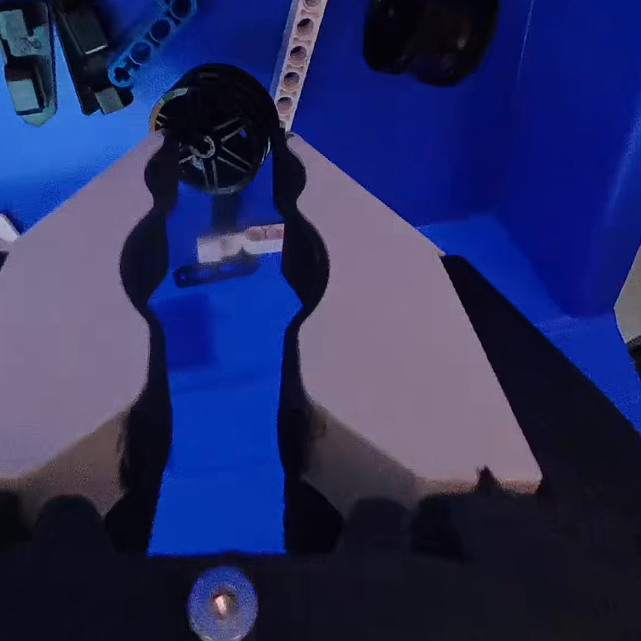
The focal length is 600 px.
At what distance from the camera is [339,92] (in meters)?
0.178

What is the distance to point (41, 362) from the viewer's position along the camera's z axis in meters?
0.075

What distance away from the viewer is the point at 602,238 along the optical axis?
0.184m

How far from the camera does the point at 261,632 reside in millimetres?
55

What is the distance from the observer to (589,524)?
0.231 feet

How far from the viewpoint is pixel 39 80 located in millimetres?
145

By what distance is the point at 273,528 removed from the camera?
0.170 meters

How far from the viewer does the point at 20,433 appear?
0.068 m

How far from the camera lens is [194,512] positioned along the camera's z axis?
0.564ft
